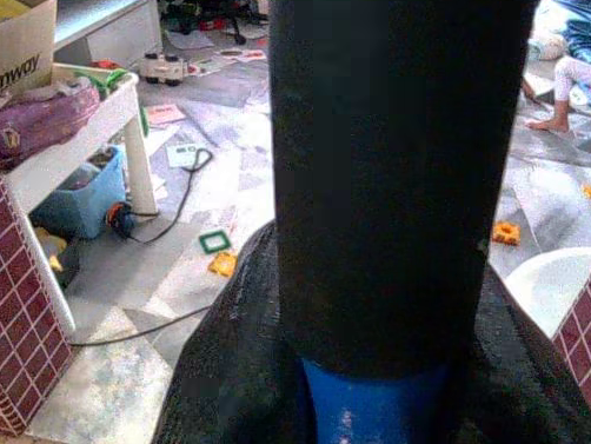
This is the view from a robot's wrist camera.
### What's the range from the camera to the spot at pixel 130,85 (centimetres)? Round it. Just the number.
111

### Is the spot at pixel 120,395 less than 50cm away from where the picture was taken? Yes or no?
no

### Find the depth of the spot at pixel 194,184. (in centimetres) Round it. Just the number.
147

### I'd like the distance from the camera to the spot at pixel 6,40. (in centimetres) Round it. Just the number.
95

### For the spot at pixel 51,112 and the spot at pixel 173,264, whose distance to the camera is larger?
spot at pixel 173,264

### What's the distance from my viewpoint to the spot at pixel 221,199 (centimetres)? Round it. Just the number.
141

